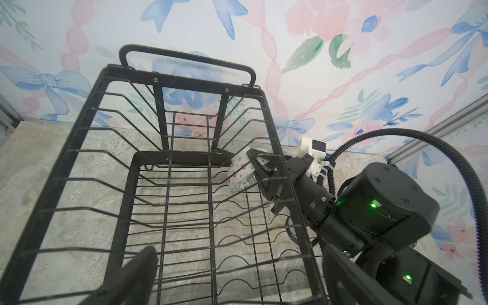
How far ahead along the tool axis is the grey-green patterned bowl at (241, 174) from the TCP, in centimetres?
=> 19.9 centimetres
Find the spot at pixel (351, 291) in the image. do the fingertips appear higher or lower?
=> higher
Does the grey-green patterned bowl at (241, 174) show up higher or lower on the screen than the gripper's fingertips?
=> higher
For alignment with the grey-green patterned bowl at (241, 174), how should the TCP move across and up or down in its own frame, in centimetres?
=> right by 0.5 centimetres / down by 7.6 centimetres
